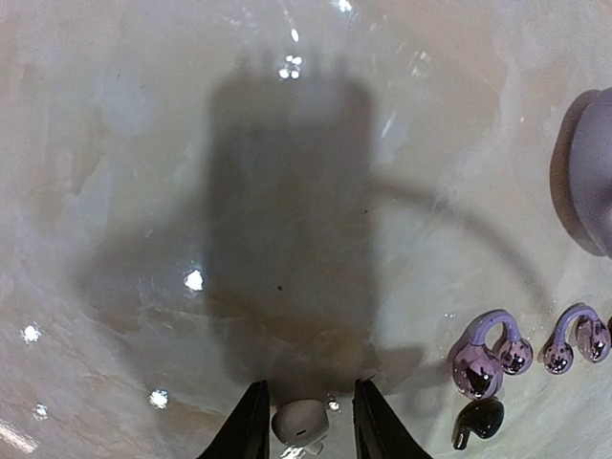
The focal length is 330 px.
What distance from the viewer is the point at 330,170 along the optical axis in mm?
72

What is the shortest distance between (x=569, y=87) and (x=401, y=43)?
55mm

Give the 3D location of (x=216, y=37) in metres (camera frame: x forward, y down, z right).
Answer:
(0.061, -0.041, -0.020)

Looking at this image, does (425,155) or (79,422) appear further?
(79,422)

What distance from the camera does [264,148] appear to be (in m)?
0.070

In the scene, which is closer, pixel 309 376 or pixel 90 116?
pixel 90 116

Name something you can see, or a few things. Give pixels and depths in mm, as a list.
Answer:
- white earbud [299,420]: 87 mm

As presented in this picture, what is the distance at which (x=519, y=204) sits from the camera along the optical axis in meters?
0.078

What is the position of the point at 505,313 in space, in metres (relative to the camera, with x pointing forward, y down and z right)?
(0.088, 0.027, 0.063)

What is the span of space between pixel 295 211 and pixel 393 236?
0.025 meters

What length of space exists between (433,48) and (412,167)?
0.029 m

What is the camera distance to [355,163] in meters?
0.072

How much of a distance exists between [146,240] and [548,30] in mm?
123

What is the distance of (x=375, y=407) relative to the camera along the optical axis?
74 millimetres

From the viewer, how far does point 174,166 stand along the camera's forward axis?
0.229ft

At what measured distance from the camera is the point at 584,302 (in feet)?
0.305

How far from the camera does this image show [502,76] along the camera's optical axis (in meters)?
0.066
